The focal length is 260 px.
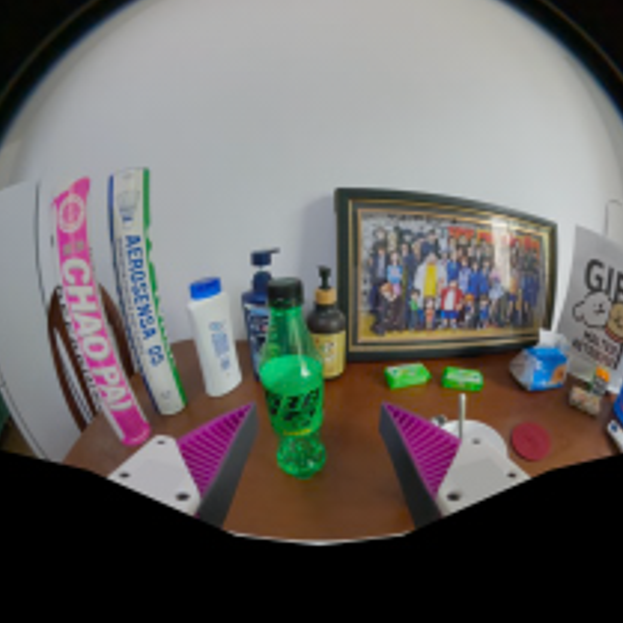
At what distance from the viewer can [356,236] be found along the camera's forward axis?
486 millimetres

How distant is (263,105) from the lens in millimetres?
446

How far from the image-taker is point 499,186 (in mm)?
468

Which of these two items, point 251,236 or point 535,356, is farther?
point 251,236

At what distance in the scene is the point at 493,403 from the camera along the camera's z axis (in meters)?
0.368

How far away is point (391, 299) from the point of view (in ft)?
1.685

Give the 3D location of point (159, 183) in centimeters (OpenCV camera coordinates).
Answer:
(-38.7, -32.2, 51.5)

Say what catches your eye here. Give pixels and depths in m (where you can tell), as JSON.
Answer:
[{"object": "blue pump bottle", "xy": [260, 287]}, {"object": "green plastic bottle", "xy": [293, 389], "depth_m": 0.224}, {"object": "dark brown bottle", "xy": [326, 329], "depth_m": 0.443}, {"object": "brown wooden table", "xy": [344, 490], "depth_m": 0.264}, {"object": "white bottle", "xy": [216, 335], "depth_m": 0.409}, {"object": "gift box", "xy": [603, 299]}]

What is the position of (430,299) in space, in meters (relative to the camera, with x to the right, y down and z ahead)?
(0.250, -0.025, 0.508)

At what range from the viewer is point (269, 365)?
228 millimetres

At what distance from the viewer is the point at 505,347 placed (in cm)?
50.8

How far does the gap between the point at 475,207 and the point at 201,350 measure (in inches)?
23.88

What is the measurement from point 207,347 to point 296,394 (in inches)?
9.45

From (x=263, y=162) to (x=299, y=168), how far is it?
0.081 m

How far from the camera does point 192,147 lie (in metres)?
0.484

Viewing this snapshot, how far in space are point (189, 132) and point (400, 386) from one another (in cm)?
74.1

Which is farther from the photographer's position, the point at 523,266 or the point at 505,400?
the point at 523,266

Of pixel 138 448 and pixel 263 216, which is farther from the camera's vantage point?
pixel 263 216
